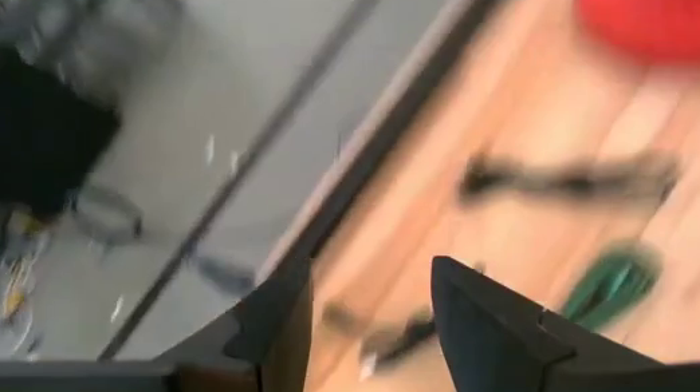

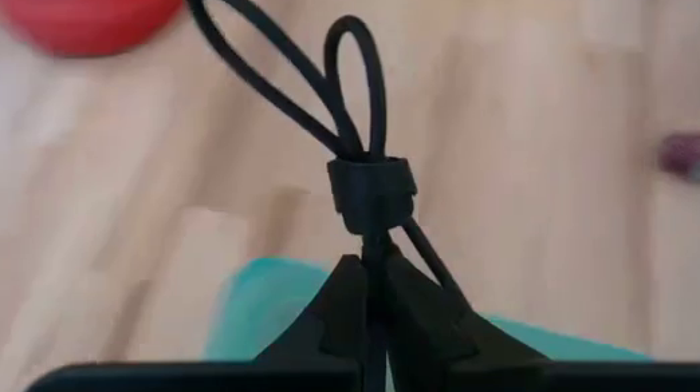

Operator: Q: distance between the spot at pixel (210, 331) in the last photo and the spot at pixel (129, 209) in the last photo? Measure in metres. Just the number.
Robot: 0.1
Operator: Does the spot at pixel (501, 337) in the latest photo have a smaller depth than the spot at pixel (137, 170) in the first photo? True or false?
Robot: True
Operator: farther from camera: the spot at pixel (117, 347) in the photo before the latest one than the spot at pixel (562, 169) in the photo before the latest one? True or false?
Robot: True
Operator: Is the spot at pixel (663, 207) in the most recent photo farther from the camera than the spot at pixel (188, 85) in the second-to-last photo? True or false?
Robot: False
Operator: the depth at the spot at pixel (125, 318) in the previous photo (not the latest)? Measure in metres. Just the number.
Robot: 1.6
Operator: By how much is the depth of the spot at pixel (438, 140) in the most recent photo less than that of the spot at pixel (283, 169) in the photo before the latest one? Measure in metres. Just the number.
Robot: 1.3
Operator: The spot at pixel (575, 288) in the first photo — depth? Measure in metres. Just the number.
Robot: 0.3
